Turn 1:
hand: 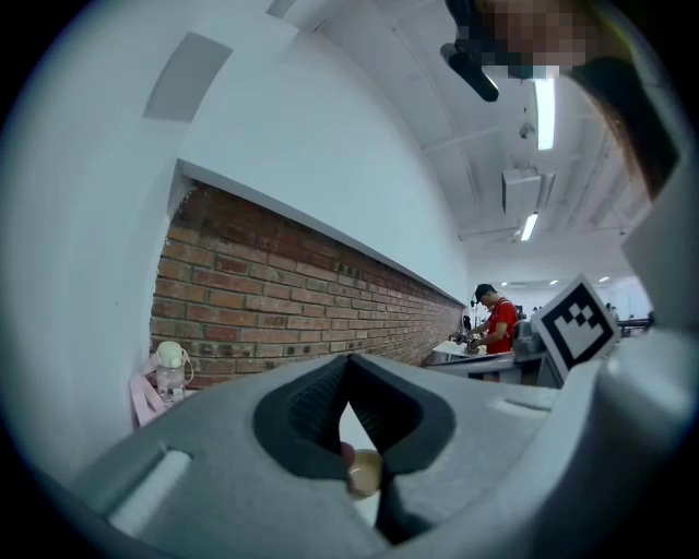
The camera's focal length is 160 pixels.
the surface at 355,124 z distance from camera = 75cm.
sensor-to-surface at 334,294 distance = 82cm.
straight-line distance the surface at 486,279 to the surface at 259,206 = 516cm.
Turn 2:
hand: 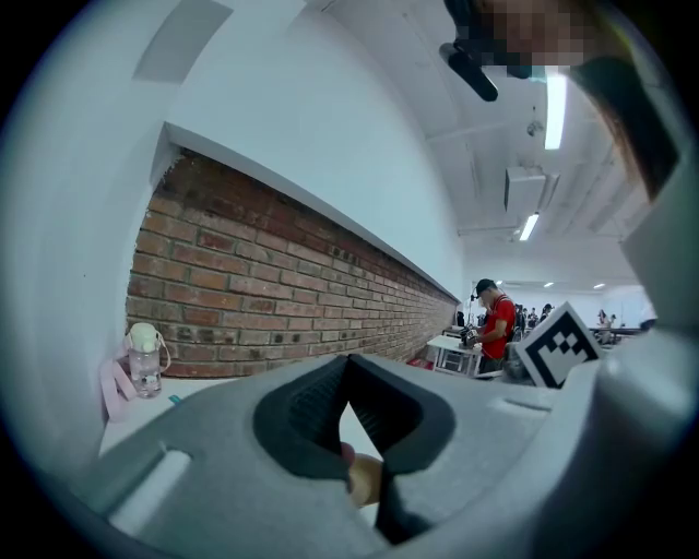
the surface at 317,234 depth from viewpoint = 70cm.
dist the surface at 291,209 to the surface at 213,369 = 63cm.
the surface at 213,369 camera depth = 40cm.
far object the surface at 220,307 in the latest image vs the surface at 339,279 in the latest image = The surface at 339,279 in the latest image.
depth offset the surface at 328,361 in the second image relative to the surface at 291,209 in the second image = -50cm.
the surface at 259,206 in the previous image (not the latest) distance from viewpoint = 56cm.
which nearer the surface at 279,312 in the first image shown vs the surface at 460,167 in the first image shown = The surface at 279,312 in the first image shown.
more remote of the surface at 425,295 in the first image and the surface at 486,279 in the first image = The surface at 486,279 in the first image.
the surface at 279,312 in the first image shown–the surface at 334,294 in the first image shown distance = 29cm.
